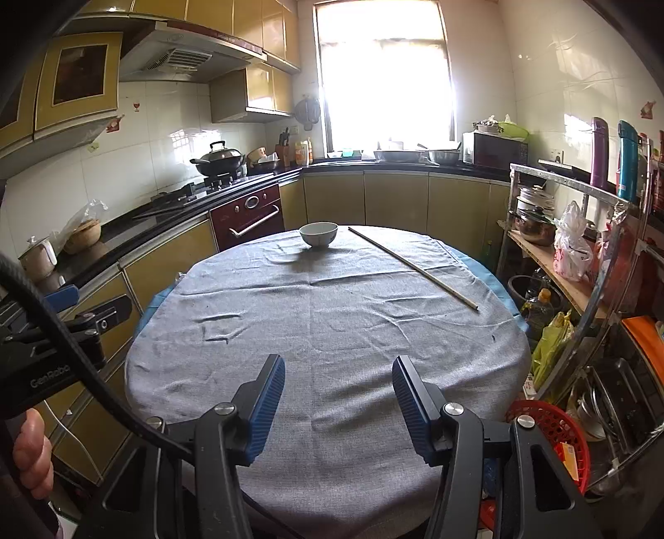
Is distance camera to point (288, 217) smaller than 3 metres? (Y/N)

Y

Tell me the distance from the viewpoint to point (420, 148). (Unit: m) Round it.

Looks like 1.61 metres.

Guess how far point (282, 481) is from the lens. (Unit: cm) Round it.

The depth is 22 centimetres.

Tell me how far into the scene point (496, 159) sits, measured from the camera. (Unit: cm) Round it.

It's roughly 134 centimetres from the lens.

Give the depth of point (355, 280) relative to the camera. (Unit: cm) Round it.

Depth: 58 centimetres.

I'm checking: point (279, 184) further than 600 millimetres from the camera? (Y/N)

Y

